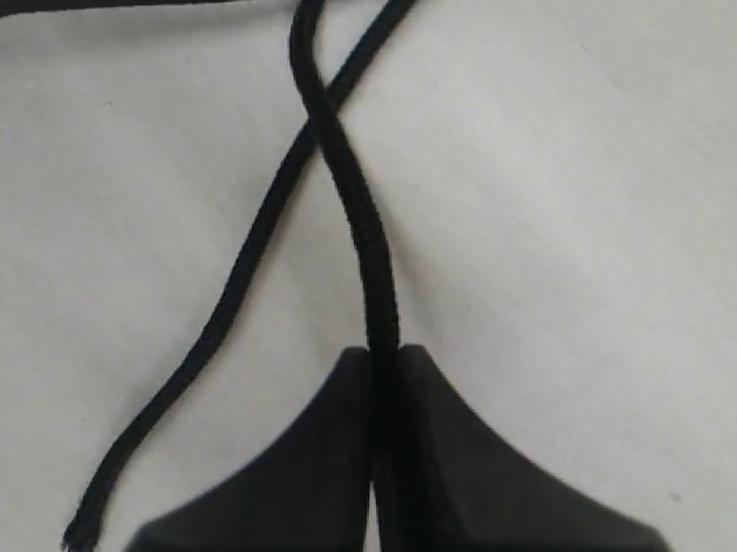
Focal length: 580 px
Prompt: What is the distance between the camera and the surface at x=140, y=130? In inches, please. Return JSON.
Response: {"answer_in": 7.1}

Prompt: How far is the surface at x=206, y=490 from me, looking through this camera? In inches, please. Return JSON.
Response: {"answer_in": 7.6}

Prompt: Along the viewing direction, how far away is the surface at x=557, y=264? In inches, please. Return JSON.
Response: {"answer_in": 7.3}

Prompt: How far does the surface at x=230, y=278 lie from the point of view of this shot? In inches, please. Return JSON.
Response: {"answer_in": 7.2}

